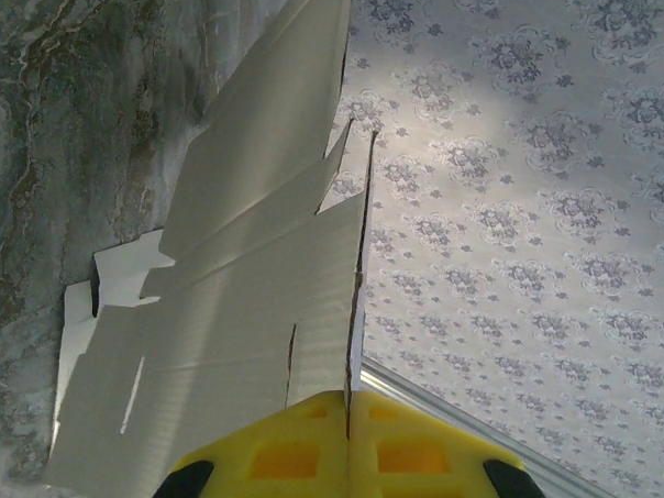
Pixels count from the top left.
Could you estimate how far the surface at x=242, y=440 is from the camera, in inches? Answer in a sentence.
The estimated depth of the surface at x=242, y=440 from the camera is 2.7 inches.
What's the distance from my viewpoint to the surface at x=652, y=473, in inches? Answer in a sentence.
Along the camera's viewing axis, the surface at x=652, y=473 is 25.6 inches out.
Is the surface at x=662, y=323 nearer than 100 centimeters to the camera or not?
yes
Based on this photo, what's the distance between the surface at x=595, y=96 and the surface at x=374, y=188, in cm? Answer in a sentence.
From the surface at x=595, y=96 to the surface at x=374, y=188 it is 26.7 centimeters.
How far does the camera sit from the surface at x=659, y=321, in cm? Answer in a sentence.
Measured from the camera, the surface at x=659, y=321 is 49.0 centimeters away.
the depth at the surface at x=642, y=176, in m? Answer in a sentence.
Measured from the camera, the surface at x=642, y=176 is 0.405 meters away.
